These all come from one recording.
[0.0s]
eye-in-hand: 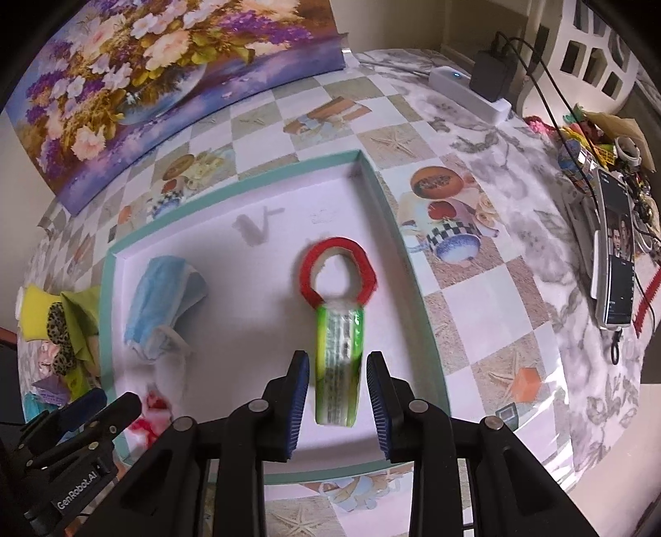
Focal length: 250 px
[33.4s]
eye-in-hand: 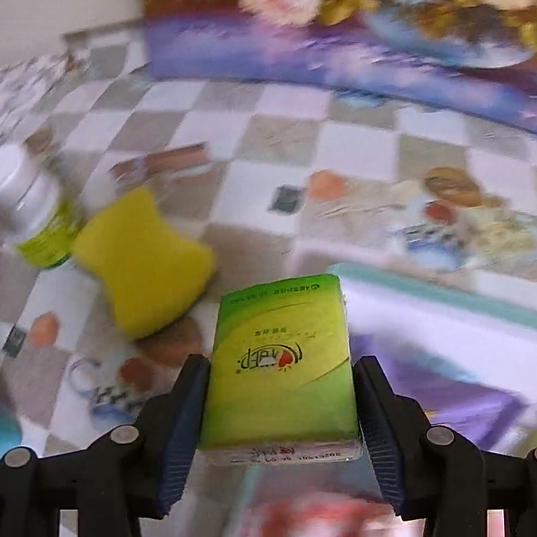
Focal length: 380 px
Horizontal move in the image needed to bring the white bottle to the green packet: right.
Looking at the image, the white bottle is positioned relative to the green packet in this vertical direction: up.
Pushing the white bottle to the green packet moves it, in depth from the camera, closer
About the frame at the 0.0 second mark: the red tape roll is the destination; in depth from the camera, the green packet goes farther
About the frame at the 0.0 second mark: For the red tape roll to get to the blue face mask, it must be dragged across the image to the left.
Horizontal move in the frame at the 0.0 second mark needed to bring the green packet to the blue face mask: left.
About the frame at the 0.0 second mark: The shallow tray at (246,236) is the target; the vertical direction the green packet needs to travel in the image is up.
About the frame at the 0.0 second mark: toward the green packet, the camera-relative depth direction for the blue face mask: closer
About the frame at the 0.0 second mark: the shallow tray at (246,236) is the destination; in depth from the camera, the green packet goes farther
